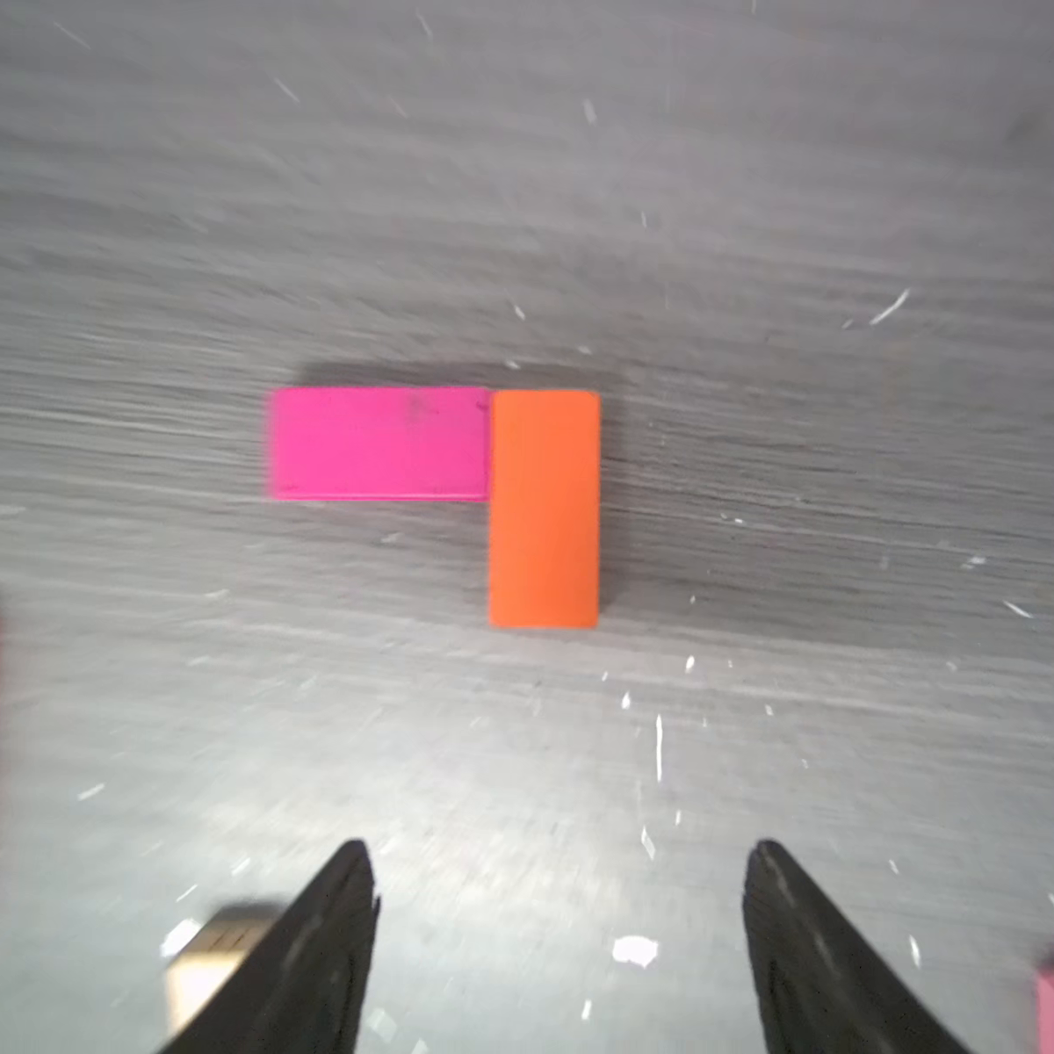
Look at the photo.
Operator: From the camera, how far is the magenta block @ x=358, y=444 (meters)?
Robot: About 0.157 meters.
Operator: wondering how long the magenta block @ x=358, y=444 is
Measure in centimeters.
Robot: About 5.8 centimeters.
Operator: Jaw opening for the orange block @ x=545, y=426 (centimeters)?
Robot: About 2.9 centimeters.
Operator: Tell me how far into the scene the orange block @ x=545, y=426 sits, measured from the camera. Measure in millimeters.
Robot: About 155 millimeters.
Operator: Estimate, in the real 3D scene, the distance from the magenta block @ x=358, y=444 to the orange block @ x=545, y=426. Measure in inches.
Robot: About 2.0 inches.
